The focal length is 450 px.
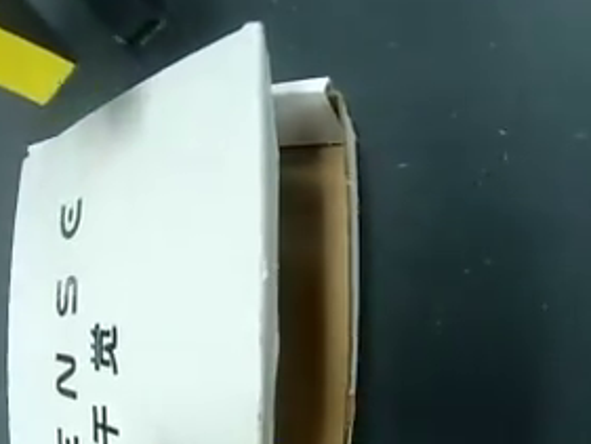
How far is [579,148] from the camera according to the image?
152 millimetres

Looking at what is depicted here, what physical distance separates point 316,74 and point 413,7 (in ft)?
0.193

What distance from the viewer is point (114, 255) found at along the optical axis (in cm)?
13.1

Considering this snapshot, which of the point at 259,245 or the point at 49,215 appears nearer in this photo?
the point at 259,245

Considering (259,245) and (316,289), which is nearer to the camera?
(259,245)

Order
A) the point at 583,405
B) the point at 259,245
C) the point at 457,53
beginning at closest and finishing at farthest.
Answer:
the point at 259,245 → the point at 583,405 → the point at 457,53

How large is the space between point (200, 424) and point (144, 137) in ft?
0.289

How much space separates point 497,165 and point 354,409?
0.109 m

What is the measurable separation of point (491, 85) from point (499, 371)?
11.2 cm

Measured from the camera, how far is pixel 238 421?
99 mm

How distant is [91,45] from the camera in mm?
246

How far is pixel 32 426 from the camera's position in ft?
0.449

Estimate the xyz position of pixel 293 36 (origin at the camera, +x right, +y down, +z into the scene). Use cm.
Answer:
(0.2, -8.9, 20.0)

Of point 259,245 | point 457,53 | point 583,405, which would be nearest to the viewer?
point 259,245

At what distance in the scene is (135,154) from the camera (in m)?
0.135

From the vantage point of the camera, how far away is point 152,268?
0.122m

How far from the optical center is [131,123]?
138 mm

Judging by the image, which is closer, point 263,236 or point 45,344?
point 263,236

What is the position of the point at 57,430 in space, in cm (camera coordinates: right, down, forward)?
(-8.4, 7.4, 13.0)

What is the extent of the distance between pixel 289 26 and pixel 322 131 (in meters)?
0.075

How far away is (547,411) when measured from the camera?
134 mm

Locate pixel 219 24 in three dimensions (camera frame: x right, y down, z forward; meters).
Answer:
(-0.035, -0.106, 0.216)

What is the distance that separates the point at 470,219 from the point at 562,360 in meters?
0.063
